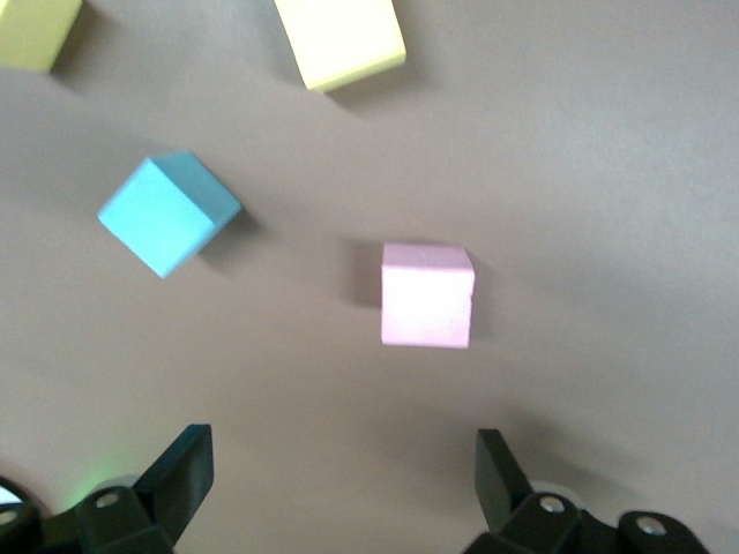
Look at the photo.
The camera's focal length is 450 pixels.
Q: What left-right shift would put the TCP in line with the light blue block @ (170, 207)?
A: Left: 0.129 meters.
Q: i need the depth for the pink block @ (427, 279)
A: About 0.312 meters.
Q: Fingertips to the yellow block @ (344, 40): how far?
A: About 0.225 meters.
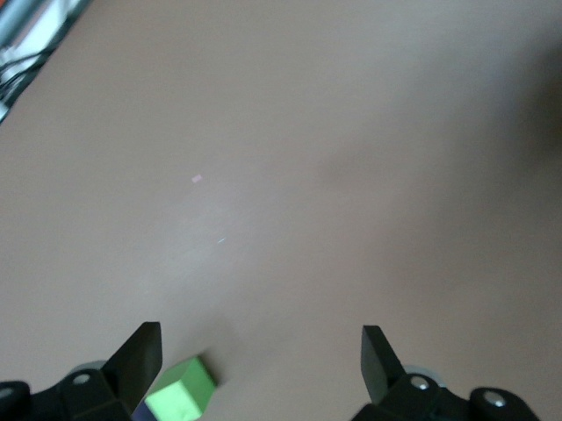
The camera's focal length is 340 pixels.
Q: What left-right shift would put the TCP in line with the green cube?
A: Left: 0.131 meters.
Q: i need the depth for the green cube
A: About 0.461 meters.
